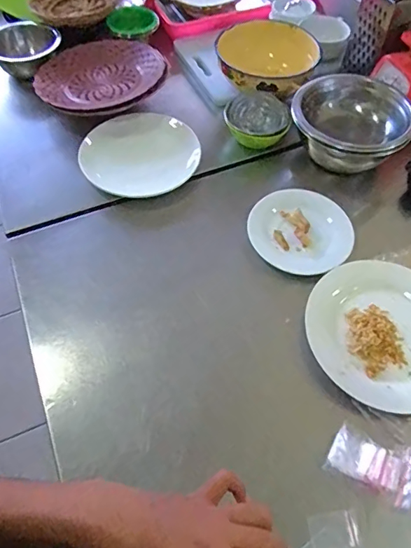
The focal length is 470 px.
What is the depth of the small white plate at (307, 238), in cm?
68.9
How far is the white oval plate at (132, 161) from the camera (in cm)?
77.1
